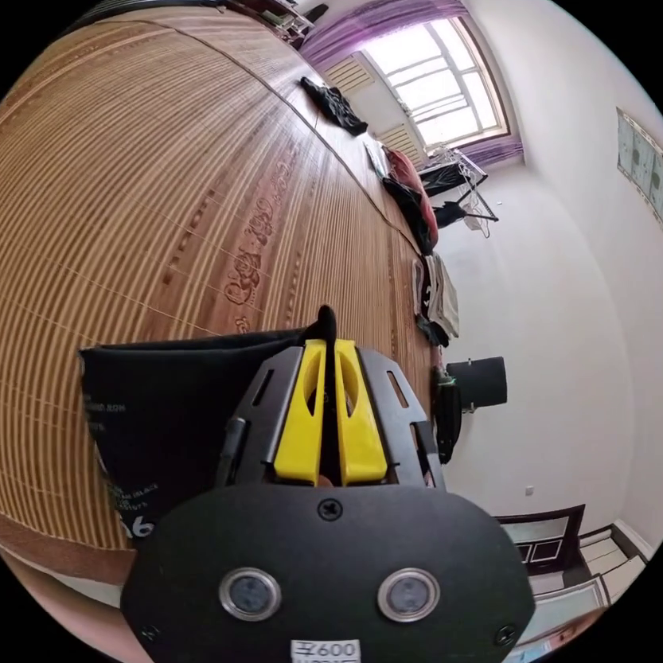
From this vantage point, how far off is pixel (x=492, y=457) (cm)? 203.5 cm
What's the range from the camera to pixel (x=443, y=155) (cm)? 242.1 cm
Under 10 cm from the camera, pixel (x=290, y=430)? yep
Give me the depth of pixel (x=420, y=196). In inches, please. 40.8 in
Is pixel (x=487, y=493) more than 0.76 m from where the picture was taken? yep
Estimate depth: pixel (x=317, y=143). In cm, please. 51.7 cm
